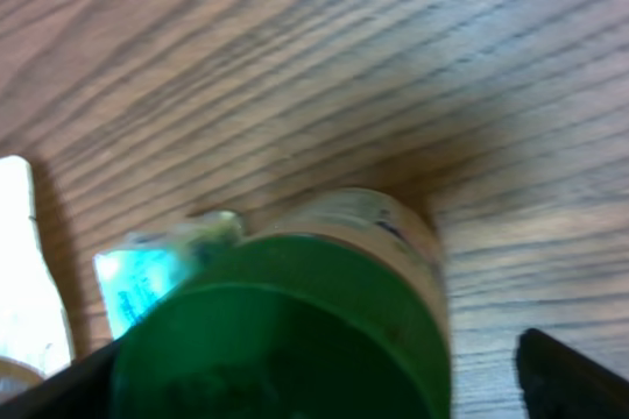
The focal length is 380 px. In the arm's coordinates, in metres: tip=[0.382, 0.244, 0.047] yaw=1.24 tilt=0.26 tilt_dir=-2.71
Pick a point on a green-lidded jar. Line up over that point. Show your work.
Green-lidded jar: pixel (299, 335)
Going straight down, the gripper lands at: (375, 267)
Offset right in the picture ≈ -0.001 m
Offset up in the picture ≈ 0.022 m, ignoring height (the point only appears below the landing spot because of the viewpoint)
Picture right, in the arm's axes = (cos(yaw), sin(yaw)) = (cos(1.24), sin(1.24)) = (0.325, 0.946)
Picture up, in the arm's axes = (-sin(yaw), cos(yaw)) = (-0.946, 0.325)
Move = offset right × picture right + offset up × picture up = -0.001 × (0.325, 0.946) + 0.022 × (-0.946, 0.325) = (-0.021, 0.006) m
Goal = tip + move = (0.382, 0.244) + (-0.021, 0.006) = (0.361, 0.250) m
Distance to move = √((-0.021)² + 0.006²) = 0.022 m
Lined up already (within 0.02 m)? 0.022 ≥ 0.02, so no
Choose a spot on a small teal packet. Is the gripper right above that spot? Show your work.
Small teal packet: pixel (141, 268)
Going straight down, the gripper lands at: (375, 267)
Offset right in the picture ≈ -0.061 m
Offset up in the picture ≈ 0.014 m
Picture right, in the arm's axes = (cos(yaw), sin(yaw)) = (cos(1.24), sin(1.24)) = (0.325, 0.946)
Picture up, in the arm's axes = (-sin(yaw), cos(yaw)) = (-0.946, 0.325)
Move = offset right × picture right + offset up × picture up = -0.061 × (0.325, 0.946) + 0.014 × (-0.946, 0.325) = (-0.033, -0.053) m
Goal = tip + move = (0.382, 0.244) + (-0.033, -0.053) = (0.349, 0.191) m
Distance to move = √((-0.033)² + (-0.053)²) = 0.062 m
Lined up (within 0.02 m)? 0.062 ≥ 0.02, so no
